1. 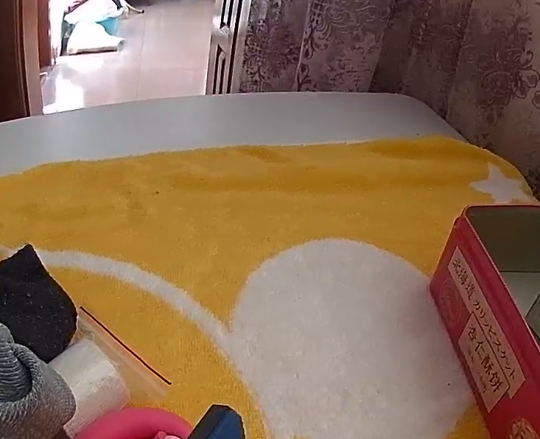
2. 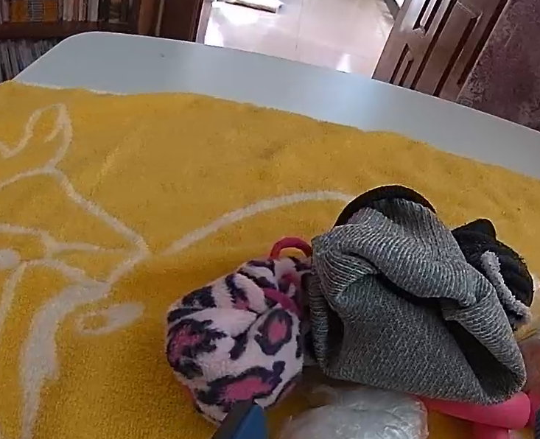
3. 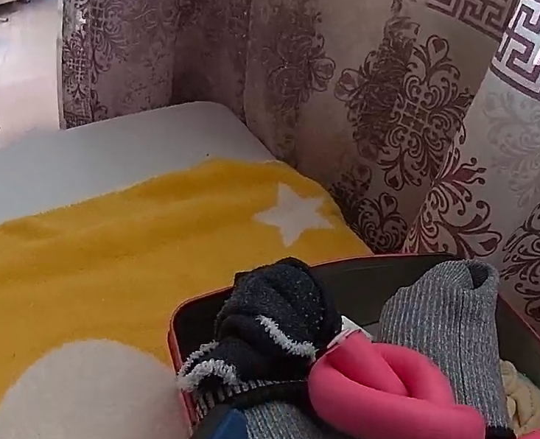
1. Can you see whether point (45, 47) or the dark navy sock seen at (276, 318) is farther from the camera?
Point (45, 47)
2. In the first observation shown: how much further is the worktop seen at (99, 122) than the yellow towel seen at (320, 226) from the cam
Around 0.128 m
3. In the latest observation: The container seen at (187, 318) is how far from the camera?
Around 0.203 m
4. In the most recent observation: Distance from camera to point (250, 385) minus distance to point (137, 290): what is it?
Around -0.138 m
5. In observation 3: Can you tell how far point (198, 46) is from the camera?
Around 0.504 m
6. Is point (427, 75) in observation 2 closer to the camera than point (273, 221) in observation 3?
No
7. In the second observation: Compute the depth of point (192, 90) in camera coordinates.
Around 0.375 m
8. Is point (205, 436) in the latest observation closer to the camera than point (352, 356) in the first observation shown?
Yes
